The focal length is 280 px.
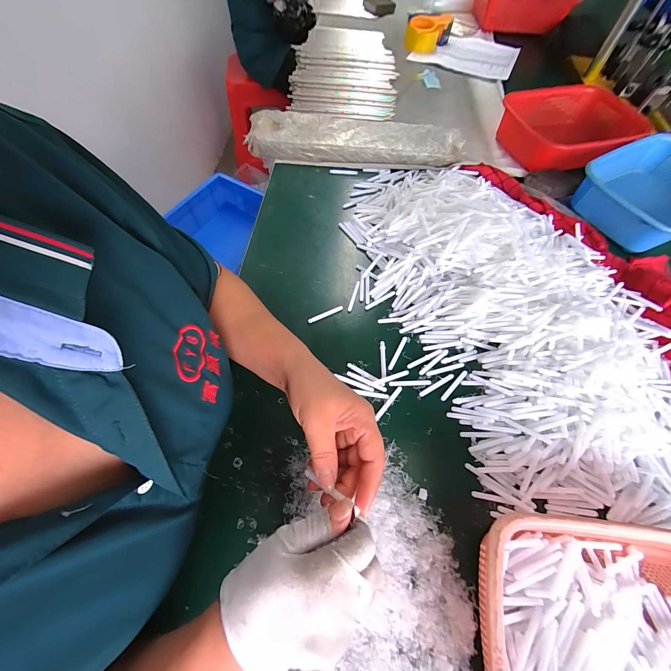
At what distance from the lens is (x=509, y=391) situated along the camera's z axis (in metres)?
0.387

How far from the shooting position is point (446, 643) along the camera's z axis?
0.882 feet

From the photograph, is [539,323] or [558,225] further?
[558,225]

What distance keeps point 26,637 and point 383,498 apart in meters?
0.268

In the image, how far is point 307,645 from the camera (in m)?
0.193

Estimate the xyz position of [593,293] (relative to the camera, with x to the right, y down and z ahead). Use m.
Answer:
(0.419, -0.069, 0.460)

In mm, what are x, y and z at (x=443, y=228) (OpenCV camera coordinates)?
(178, -177, 467)

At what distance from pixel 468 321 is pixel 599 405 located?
0.189 metres

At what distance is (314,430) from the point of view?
0.805 ft

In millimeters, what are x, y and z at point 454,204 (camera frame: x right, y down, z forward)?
(211, -232, 503)

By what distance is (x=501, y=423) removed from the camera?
371 millimetres

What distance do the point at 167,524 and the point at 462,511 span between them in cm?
30.9

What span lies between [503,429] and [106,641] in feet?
1.375

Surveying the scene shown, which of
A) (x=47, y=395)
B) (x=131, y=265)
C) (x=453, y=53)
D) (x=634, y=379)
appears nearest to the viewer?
(x=47, y=395)

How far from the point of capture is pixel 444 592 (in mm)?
284

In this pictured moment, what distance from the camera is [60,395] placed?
148 millimetres

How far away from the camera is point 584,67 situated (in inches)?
31.73

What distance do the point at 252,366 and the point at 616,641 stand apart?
1.466 ft

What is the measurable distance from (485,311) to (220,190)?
881 mm

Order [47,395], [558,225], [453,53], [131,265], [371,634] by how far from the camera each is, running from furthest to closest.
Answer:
[453,53] → [558,225] → [371,634] → [131,265] → [47,395]

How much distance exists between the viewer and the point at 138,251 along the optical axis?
0.647ft

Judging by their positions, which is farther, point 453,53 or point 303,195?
point 453,53

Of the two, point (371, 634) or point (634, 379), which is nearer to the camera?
point (371, 634)
